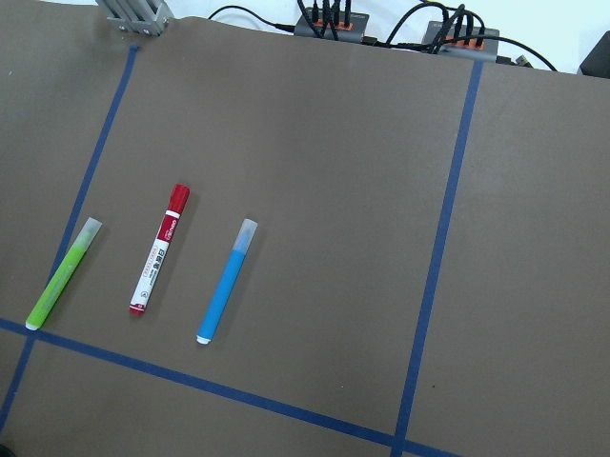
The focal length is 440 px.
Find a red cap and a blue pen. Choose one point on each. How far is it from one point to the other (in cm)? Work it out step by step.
Red cap: pixel (181, 192), depth ≈ 47.8 cm
Blue pen: pixel (206, 332), depth ≈ 43.7 cm
Difference in the image plane ≈ 14.7 cm
Depth difference = 47.8 - 43.7 = 4.1 cm
Distance = √(difference in the image plane² + depth difference²) = √(14.7² + 4.1²) = 15.3 cm
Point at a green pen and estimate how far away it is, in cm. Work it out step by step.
Pixel: (34, 321)
Edge pixels: (30, 329), (95, 220)
Apparent size = √((95 - 30)² + (329 - 220)²) = 127 px
Physical size ≈ 13.2 cm
Distance from the camera = focal length · physical size / apparent size = 440 · 13.2 / 127 = 45.7 cm
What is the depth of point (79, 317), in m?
0.471
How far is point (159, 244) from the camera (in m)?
0.465
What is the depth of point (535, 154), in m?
0.446
